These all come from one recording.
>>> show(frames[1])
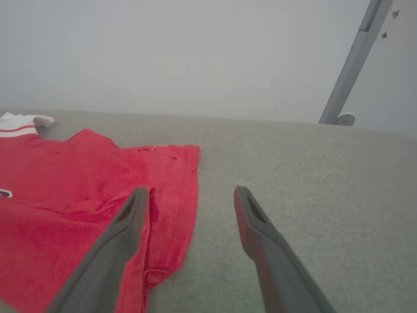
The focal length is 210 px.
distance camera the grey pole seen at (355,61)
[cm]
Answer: 50.3 cm.
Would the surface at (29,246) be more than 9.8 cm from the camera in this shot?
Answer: Yes.
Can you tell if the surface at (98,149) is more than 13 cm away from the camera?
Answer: Yes.
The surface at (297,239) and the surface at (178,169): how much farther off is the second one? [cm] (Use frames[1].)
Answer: 4.0 cm.
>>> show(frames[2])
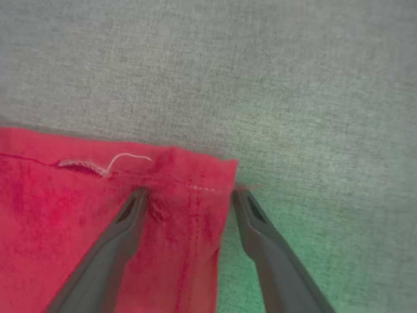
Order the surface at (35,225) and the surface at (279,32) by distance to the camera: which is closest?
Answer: The surface at (35,225).
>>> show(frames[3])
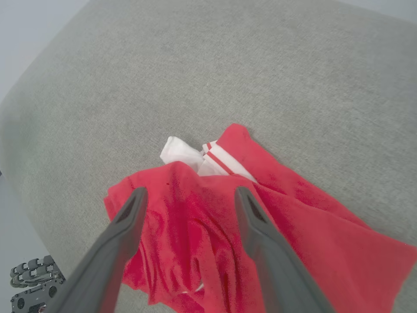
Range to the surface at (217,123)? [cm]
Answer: 23.4 cm.
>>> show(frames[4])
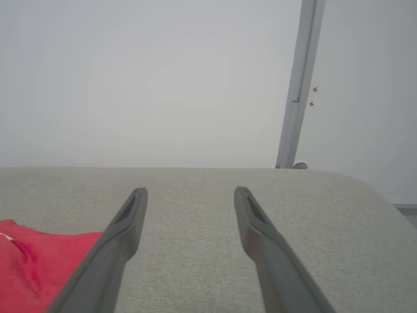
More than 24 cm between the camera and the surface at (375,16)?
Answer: Yes.
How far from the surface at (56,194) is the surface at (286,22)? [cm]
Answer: 62.3 cm.
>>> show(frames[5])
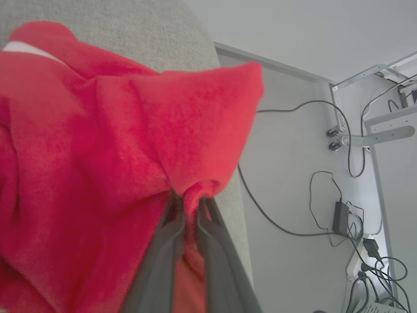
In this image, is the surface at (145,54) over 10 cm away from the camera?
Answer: Yes.
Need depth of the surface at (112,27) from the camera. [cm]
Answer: 20.7 cm.
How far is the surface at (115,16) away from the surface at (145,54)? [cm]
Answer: 4.9 cm.
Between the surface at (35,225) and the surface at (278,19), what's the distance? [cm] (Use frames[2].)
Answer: 16.6 cm.
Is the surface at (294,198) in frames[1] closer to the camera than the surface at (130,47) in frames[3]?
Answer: Yes.
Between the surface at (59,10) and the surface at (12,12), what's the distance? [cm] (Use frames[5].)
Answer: 3.9 cm.
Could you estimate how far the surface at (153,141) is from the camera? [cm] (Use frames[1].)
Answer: 31.6 cm.
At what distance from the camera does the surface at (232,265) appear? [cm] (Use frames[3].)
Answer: 13.8 cm.
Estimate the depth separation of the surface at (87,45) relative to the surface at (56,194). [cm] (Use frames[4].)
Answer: 12.2 cm.
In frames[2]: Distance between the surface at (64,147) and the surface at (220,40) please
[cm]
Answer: 9.9 cm.
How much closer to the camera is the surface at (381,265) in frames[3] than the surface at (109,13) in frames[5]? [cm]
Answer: 5.8 cm.
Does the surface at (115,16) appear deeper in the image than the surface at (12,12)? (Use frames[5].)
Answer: Yes.
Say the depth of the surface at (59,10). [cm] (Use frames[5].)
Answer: 17.6 cm.
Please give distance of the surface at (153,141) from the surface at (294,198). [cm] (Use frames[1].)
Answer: 20.3 cm.
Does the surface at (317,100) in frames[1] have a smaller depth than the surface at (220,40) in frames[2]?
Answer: No.
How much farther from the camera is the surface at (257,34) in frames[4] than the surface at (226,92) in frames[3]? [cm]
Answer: 27.2 cm.
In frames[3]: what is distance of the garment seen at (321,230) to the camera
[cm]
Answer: 15.2 cm.
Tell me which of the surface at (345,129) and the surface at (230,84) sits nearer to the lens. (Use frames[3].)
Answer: The surface at (345,129).
